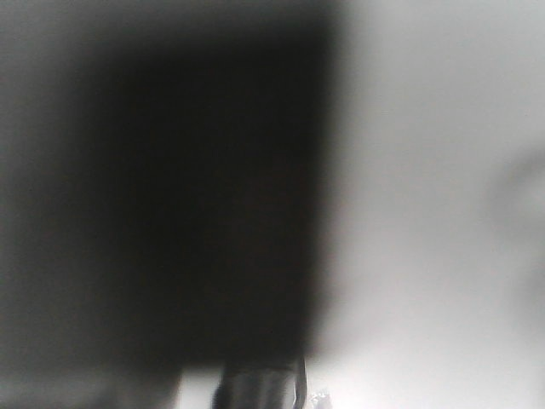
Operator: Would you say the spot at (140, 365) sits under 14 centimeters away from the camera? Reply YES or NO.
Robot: YES
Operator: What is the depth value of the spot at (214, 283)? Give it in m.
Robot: 0.214
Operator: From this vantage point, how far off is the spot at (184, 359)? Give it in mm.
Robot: 80
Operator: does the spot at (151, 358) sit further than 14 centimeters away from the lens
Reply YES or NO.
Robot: NO
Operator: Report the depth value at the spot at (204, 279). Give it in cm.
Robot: 21.6
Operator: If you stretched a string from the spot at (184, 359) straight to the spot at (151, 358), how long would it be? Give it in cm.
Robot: 0.7
